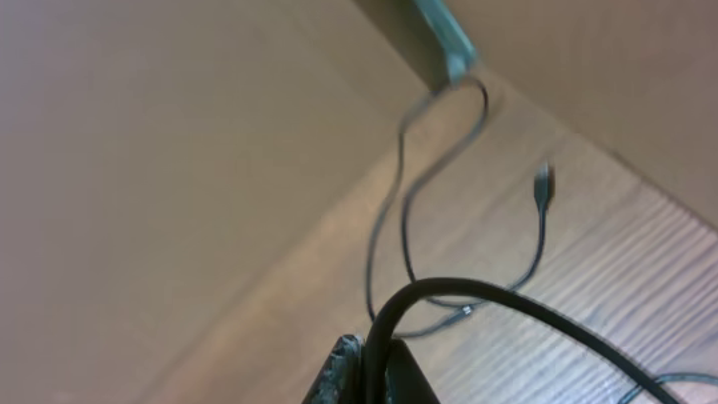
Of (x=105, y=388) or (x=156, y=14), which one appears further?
(x=105, y=388)

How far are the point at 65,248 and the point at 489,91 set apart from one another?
513 millimetres

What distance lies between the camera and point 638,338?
1.089 feet

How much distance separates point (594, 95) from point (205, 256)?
482 millimetres

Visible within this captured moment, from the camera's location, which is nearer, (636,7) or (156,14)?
(636,7)

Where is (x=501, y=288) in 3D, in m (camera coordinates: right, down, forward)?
(0.139, 0.085, 0.415)

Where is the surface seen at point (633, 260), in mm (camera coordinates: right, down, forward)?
(234, 50, 355)

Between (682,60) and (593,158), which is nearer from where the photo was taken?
(682,60)

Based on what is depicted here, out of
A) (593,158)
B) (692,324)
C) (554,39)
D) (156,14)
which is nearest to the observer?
(554,39)

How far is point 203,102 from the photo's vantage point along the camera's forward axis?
0.44 m

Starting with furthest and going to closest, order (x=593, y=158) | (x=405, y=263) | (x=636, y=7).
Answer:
(x=405, y=263) > (x=593, y=158) > (x=636, y=7)

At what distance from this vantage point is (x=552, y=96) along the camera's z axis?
40.1 cm

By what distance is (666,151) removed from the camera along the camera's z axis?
285mm

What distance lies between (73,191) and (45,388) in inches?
13.67

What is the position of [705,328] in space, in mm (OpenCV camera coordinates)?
(261, 95, 309)

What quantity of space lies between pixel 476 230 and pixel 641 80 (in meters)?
0.24

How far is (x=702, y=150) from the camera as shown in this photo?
0.24m

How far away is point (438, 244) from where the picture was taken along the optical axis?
47.8 centimetres

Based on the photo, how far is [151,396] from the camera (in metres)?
0.69

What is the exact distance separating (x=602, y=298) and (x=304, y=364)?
13.50 inches

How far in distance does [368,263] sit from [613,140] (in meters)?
0.30

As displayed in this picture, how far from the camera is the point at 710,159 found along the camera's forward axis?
24.3cm

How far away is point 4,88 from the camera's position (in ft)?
1.19
